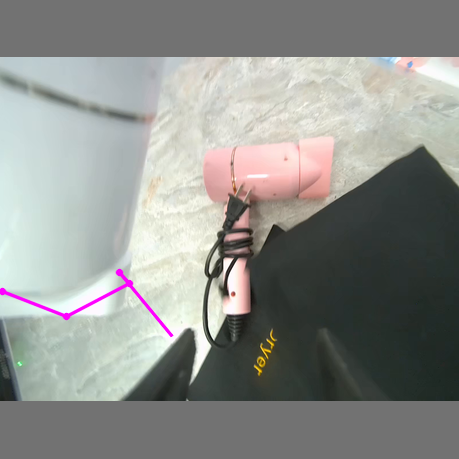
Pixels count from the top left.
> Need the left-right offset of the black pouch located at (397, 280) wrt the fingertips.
right by 144 millimetres
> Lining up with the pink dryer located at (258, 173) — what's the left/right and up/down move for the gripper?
left by 3 millimetres, then up by 46 millimetres
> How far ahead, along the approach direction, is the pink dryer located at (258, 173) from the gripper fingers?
147 millimetres
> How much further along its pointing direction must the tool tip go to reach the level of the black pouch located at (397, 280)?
96 millimetres
